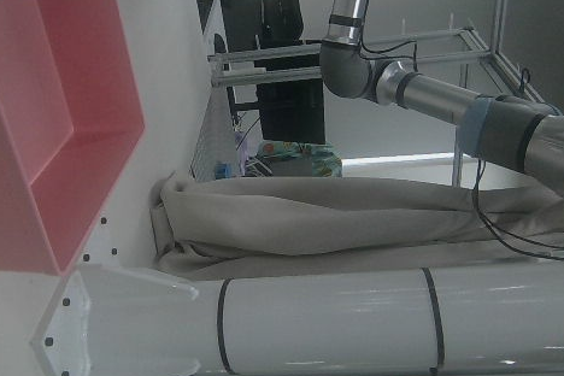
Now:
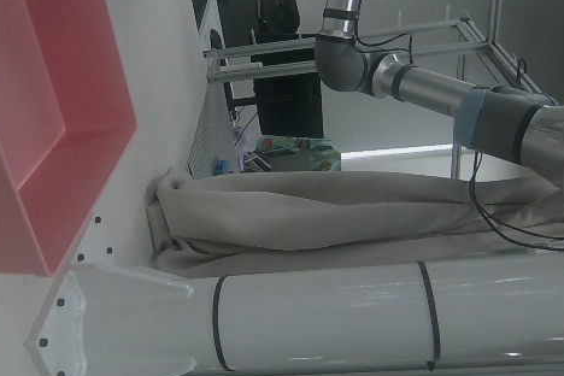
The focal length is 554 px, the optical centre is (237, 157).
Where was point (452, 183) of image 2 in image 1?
[454, 191]
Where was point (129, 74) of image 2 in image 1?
[136, 76]
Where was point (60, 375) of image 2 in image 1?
[65, 375]
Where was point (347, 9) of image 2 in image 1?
[353, 15]
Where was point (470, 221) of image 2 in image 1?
[473, 229]
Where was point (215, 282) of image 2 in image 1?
[219, 285]
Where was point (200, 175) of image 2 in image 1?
[203, 178]
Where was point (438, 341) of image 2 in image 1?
[442, 348]
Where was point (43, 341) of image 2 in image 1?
[49, 340]
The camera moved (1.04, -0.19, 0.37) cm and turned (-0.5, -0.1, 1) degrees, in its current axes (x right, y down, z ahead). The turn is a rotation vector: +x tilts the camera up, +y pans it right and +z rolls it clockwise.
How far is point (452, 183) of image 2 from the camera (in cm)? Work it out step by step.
Match in image 1: (454, 191)
Lens distortion: small
With the camera's turn undone = (454, 191) rotated by (0.5, 0.1, -1) degrees = (456, 182)
Parallax in x = 456 - 452 = 4 px, too small to triangulate
Depth: about 113.1 cm
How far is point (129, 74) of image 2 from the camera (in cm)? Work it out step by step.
Match in image 1: (136, 76)
Lens distortion: small
With the camera's turn undone = (136, 76) rotated by (0.5, 0.1, -1) degrees = (135, 73)
Parallax in x = 135 - 129 = 6 px, too small to triangulate
Depth: about 106.6 cm
